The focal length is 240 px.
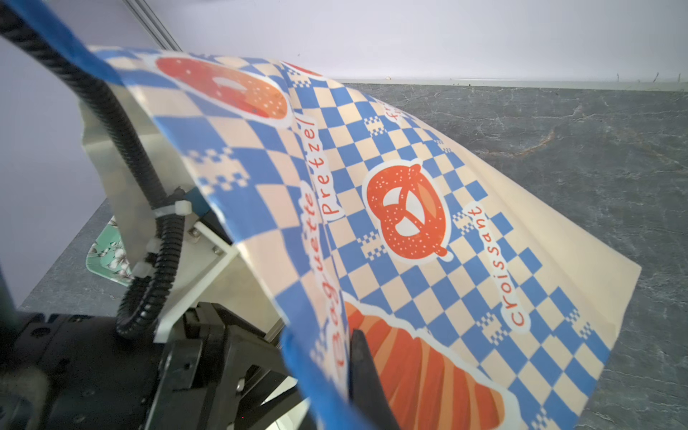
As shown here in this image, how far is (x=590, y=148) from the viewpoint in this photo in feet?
1.19

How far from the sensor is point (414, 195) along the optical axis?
194 mm

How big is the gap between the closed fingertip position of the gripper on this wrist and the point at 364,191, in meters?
0.11

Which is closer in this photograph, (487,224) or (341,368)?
(341,368)

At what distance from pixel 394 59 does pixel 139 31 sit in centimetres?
66.5

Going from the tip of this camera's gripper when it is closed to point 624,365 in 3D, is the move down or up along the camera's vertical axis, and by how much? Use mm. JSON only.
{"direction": "down", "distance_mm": 104}

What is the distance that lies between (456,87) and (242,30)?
0.51 metres

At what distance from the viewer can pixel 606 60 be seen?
1.331 feet

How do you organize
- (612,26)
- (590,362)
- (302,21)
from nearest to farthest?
1. (590,362)
2. (612,26)
3. (302,21)

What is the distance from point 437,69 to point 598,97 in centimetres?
26.8

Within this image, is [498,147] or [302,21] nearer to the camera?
[498,147]

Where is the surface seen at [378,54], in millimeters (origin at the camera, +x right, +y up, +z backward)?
(66, 306, -520)

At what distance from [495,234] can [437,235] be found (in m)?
0.05

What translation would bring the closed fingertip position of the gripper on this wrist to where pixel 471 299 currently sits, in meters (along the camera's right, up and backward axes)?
(0.086, -0.009, -0.072)

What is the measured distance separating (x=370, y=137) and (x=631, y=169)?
40.0cm

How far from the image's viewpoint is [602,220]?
31.5 centimetres

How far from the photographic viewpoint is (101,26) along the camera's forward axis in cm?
56.4

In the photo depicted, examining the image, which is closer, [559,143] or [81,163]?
[559,143]

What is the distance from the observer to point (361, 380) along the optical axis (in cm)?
6.8

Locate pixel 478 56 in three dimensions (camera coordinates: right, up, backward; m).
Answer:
(0.249, 0.269, -0.461)

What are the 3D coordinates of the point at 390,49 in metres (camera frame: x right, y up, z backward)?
(0.089, 0.307, -0.504)

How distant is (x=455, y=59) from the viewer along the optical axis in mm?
478

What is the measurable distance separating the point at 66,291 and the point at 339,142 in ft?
2.11

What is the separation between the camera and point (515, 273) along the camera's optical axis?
18.6cm

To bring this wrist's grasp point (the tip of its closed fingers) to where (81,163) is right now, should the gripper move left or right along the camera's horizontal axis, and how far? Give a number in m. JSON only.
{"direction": "left", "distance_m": 0.641}

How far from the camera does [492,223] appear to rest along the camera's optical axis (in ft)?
0.66

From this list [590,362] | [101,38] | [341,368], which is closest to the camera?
[341,368]
